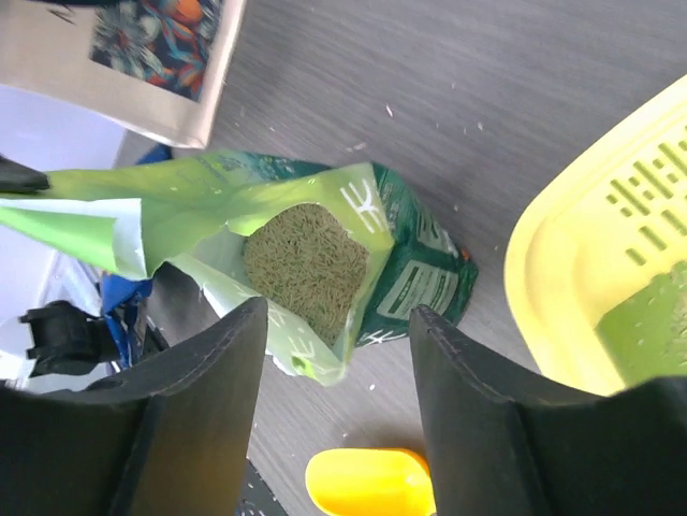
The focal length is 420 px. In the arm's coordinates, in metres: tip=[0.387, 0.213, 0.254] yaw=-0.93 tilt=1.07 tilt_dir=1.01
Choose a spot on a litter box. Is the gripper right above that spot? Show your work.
Litter box: at (597, 253)
Where the gripper would land: (498, 301)
Error right in the image: about 0.076 m
Error up in the image: about 0.028 m
Image right, in the arm's axes = (cos(yaw), sin(yaw)) = (cos(-0.93), sin(-0.93)) = (0.598, -0.802)
Image up, in the arm's axes = (-sin(yaw), cos(yaw)) = (0.802, 0.598)
Move = error right * image right + error up * image up = 0.076 * (0.598, -0.802) + 0.028 * (0.802, 0.598) = (0.068, -0.044) m
Goal = tip + move = (0.387, 0.213) + (0.068, -0.044) = (0.455, 0.169) m
Distance to move = sqrt(0.068^2 + (-0.044)^2) = 0.081 m
Lined up (within 0.02 m)? 0.081 >= 0.02, so no
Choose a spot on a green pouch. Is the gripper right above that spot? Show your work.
Green pouch: at (103, 203)
Where the gripper would land: (498, 301)
Error right in the image: about -0.085 m
Error up in the image: about 0.040 m
Image right, in the arm's axes = (cos(yaw), sin(yaw)) = (cos(-0.93), sin(-0.93)) = (0.598, -0.802)
Image up, in the arm's axes = (-sin(yaw), cos(yaw)) = (0.802, 0.598)
Move = error right * image right + error up * image up = -0.085 * (0.598, -0.802) + 0.040 * (0.802, 0.598) = (-0.019, 0.092) m
Goal = tip + move = (0.387, 0.213) + (-0.019, 0.092) = (0.368, 0.305) m
Distance to move = sqrt((-0.019)^2 + 0.092^2) = 0.094 m
Lined up (within 0.02 m)? 0.094 >= 0.02, so no
